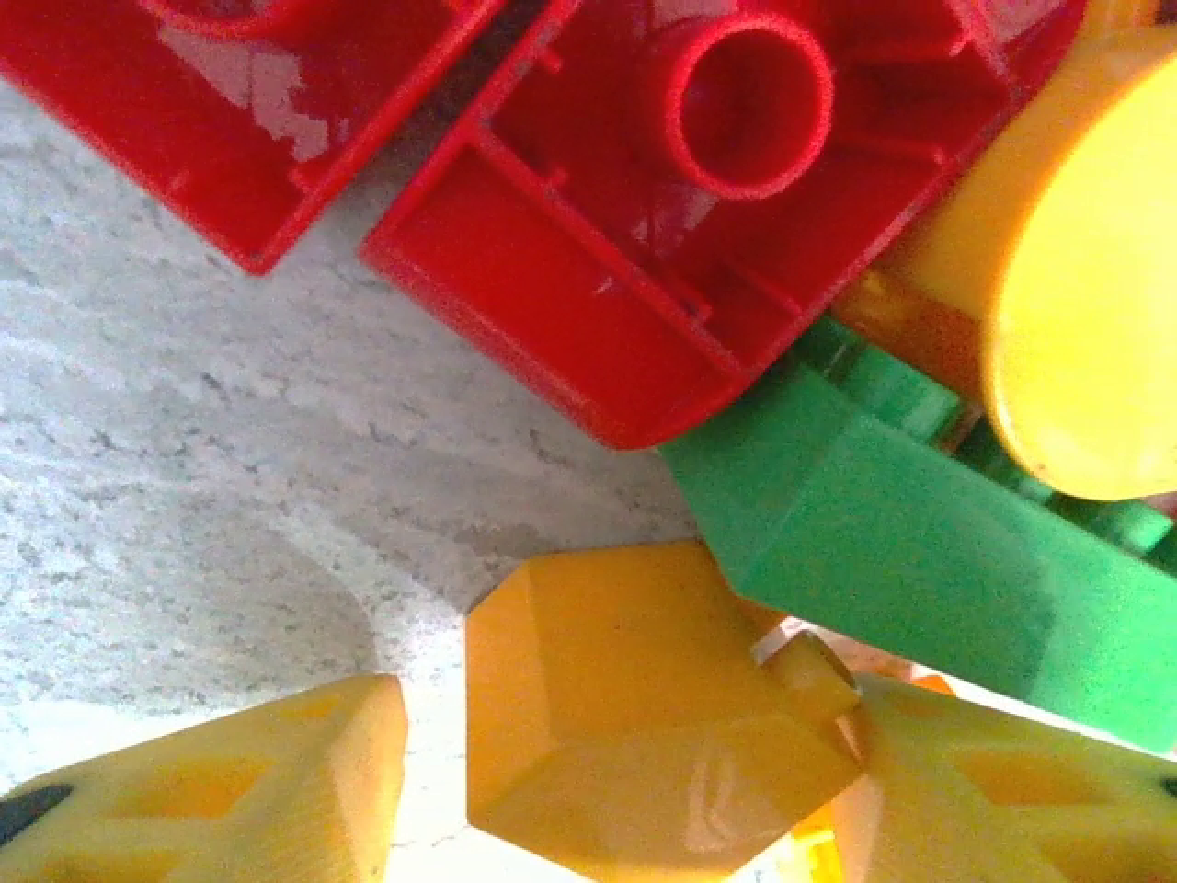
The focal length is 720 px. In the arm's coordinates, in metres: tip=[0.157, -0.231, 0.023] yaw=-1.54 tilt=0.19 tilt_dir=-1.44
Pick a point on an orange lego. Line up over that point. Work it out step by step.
Orange lego: at (607, 782)
Spot straight below the gripper: (607, 714)
Error right in the image ≈ -0.004 m
Error up in the image ≈ 0.009 m (measured parallel to the ground, though from here the point appears below the landing spot)
Image right, in the arm's axes = (cos(yaw), sin(yaw)) = (cos(-1.54), sin(-1.54)) = (0.031, -1.000)
Image up, in the arm's axes = (-sin(yaw), cos(yaw)) = (1.000, 0.031)
Move = error right * image right + error up * image up = -0.004 * (0.031, -1.000) + 0.009 * (1.000, 0.031) = (0.009, 0.004) m
Target = tip + move = (0.157, -0.231) + (0.009, 0.004) = (0.166, -0.227) m
Distance to move = sqrt(0.009^2 + 0.004^2) = 0.010 m
Lined up before the move (within 0.02 m)? 0.010 < 0.02, so yes
